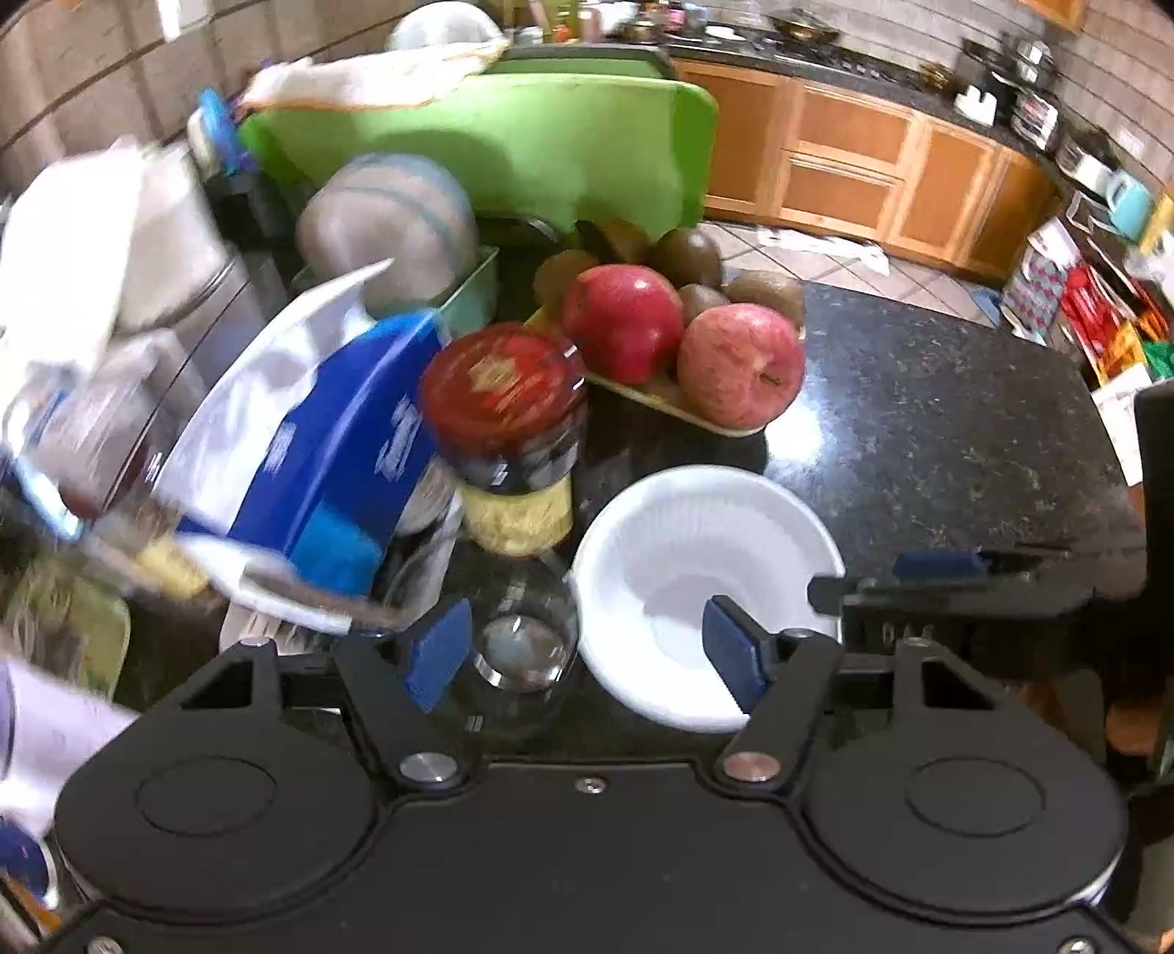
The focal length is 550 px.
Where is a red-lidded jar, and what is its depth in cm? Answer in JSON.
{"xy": [503, 395], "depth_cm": 19.6}
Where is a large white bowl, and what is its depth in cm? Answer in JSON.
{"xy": [682, 538], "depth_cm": 26.4}
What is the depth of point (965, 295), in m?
2.006
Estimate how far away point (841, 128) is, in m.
1.670
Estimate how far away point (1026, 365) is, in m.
0.389
